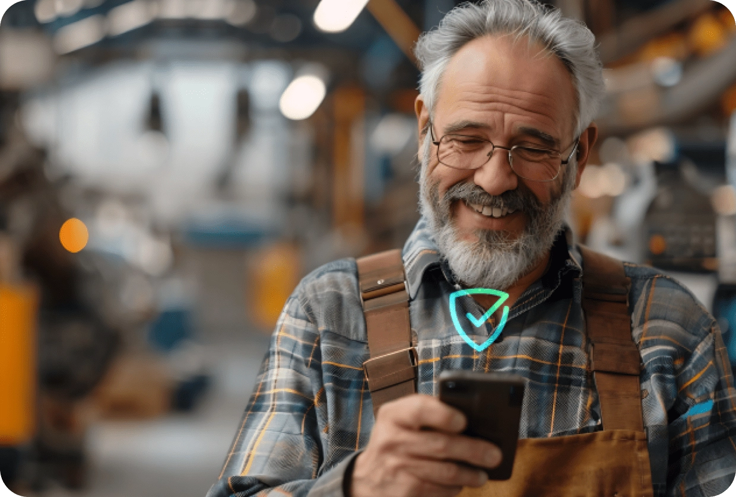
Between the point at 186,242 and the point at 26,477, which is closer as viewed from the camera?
the point at 26,477

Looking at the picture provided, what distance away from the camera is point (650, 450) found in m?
1.58

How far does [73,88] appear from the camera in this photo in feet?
56.6

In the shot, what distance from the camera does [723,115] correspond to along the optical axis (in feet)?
21.1

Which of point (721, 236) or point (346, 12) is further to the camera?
point (346, 12)

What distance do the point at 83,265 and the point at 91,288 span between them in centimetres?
23

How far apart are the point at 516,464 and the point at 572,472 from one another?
13 cm

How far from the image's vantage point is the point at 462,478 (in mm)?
1220

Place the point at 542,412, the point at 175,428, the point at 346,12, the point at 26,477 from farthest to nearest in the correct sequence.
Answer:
1. the point at 175,428
2. the point at 26,477
3. the point at 346,12
4. the point at 542,412

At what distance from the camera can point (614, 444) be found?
1543mm

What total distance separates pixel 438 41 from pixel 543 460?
3.30ft

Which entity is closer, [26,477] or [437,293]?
[437,293]

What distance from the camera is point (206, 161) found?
75.2 ft

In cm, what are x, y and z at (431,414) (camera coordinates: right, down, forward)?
(11, 28, 119)

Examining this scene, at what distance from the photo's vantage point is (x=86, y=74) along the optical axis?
588 inches

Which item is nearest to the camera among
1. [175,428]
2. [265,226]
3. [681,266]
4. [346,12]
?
[681,266]

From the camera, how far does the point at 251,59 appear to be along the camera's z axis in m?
10.5

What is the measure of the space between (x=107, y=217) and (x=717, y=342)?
17.7 m

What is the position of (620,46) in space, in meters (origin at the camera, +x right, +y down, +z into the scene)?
(2.76, -2.21, 7.79)

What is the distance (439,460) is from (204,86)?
20.5 meters

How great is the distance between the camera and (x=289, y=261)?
59.9 feet

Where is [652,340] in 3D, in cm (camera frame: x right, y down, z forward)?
(66, 21, 165)

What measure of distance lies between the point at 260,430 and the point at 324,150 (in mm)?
16200
